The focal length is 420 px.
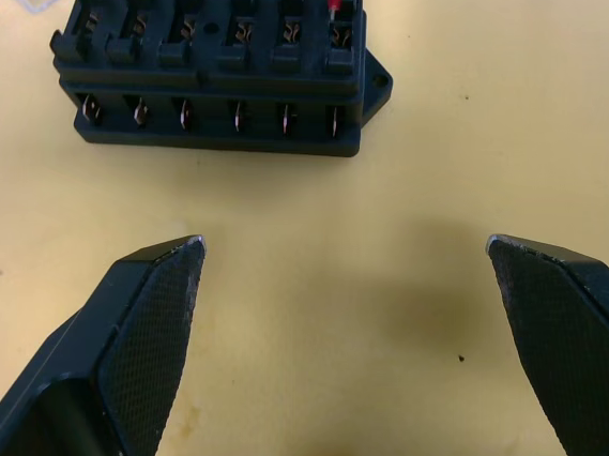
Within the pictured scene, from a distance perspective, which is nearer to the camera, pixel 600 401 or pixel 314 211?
pixel 600 401

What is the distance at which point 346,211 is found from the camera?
0.394ft

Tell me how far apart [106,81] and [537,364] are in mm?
125

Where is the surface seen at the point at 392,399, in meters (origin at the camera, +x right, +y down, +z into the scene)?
(0.021, 0.042, 0.103)

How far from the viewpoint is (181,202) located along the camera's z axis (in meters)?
0.123

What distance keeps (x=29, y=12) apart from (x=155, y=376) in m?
0.148

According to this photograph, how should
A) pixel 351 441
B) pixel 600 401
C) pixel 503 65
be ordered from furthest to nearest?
1. pixel 503 65
2. pixel 351 441
3. pixel 600 401

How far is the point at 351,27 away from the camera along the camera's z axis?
110mm

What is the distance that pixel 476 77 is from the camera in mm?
133

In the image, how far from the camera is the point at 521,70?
0.134m

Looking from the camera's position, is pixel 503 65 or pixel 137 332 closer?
pixel 137 332

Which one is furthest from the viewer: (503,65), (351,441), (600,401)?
(503,65)

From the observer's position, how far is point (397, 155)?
0.125 m

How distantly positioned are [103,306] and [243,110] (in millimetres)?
70

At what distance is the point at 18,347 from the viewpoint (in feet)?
0.364

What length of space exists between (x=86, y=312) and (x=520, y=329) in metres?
0.084

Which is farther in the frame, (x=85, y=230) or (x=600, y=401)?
(x=85, y=230)

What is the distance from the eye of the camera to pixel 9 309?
11.4 cm

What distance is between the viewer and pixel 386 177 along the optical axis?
12.3cm

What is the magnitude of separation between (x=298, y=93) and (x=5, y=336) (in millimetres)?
101

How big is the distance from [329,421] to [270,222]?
54 mm

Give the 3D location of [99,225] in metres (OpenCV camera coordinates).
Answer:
(-0.060, -0.001, 0.122)

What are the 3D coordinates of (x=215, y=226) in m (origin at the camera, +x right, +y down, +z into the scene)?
(-0.025, -0.001, 0.120)
